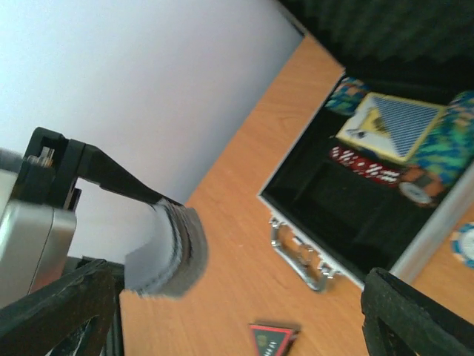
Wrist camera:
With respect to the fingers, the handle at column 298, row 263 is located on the right.
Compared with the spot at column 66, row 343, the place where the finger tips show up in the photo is higher.
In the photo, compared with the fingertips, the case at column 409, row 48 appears higher.
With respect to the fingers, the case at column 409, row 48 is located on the right.
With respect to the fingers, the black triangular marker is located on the right.
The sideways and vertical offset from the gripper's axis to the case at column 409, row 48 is 16.3 cm right and 5.4 cm up.
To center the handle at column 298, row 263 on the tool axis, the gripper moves 6.8 cm right and 17.1 cm down.
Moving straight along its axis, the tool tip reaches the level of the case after 23.7 cm.
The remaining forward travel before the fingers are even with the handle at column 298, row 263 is 18.1 cm.
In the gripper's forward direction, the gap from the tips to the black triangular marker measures 12.3 cm.
